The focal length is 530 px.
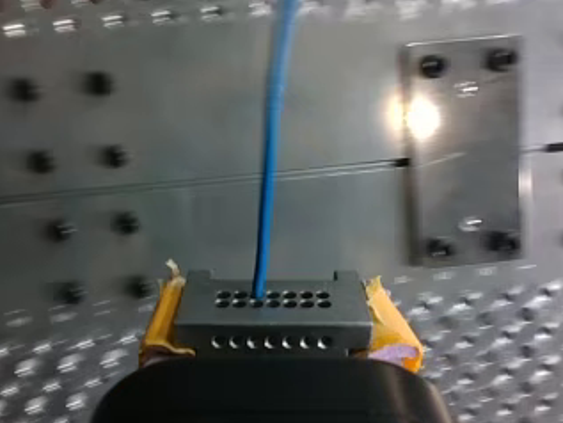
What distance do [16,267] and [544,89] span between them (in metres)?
0.247

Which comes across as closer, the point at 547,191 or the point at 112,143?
the point at 112,143

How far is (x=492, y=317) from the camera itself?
264mm

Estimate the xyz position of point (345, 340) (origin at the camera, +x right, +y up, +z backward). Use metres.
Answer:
(0.013, -0.026, -0.110)

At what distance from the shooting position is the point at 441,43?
231mm

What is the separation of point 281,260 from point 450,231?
0.078 meters

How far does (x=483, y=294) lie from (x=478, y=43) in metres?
0.115

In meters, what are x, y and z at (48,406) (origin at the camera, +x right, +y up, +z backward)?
(-0.111, -0.093, -0.251)

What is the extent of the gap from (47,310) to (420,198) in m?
0.177

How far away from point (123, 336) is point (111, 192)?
2.70 inches

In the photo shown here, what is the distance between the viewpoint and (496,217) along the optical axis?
24.8 centimetres

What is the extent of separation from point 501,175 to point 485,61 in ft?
0.164

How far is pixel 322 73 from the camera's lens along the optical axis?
0.231 metres

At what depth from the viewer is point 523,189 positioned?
0.810 ft

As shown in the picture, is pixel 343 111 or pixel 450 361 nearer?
pixel 343 111

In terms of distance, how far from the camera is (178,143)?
0.231 m

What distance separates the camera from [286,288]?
0.120 meters

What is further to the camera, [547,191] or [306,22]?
[547,191]

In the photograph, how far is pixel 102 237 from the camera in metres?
0.236

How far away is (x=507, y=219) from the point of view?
24.9 centimetres

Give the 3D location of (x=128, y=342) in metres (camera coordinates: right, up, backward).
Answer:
(-0.072, -0.061, -0.248)
